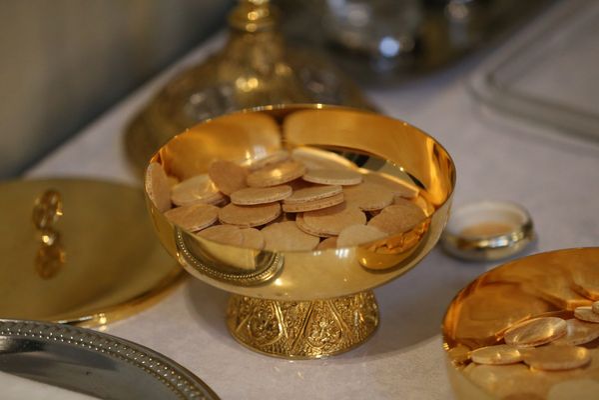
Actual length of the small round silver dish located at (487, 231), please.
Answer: About 5.0 centimetres
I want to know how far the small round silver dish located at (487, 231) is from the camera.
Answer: About 77.8 centimetres
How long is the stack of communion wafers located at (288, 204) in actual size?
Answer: About 13.7 centimetres
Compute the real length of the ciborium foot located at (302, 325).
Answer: About 7.2 centimetres
